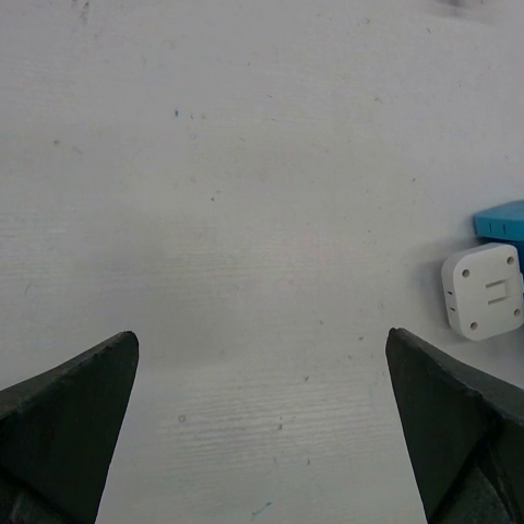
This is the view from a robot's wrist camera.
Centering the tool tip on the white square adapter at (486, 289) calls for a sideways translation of 0.151 meters to the right.
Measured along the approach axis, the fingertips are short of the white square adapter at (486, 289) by 0.107 meters.
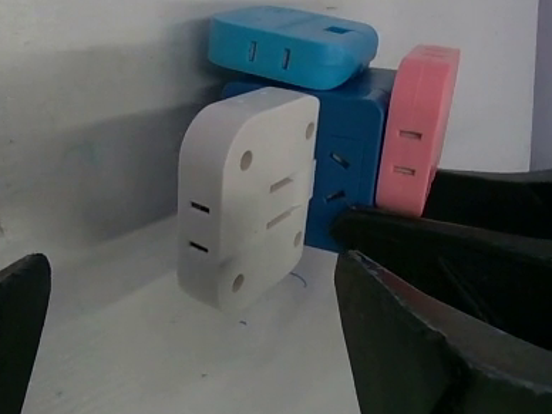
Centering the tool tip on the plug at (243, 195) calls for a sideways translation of 0.014 meters to the right.
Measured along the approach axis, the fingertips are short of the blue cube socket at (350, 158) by 0.049 meters.
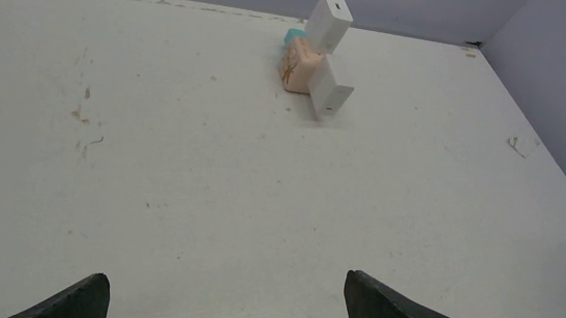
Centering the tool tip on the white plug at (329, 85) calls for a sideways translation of 0.111 meters to the right.
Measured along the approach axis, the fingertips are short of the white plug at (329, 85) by 0.373 meters.
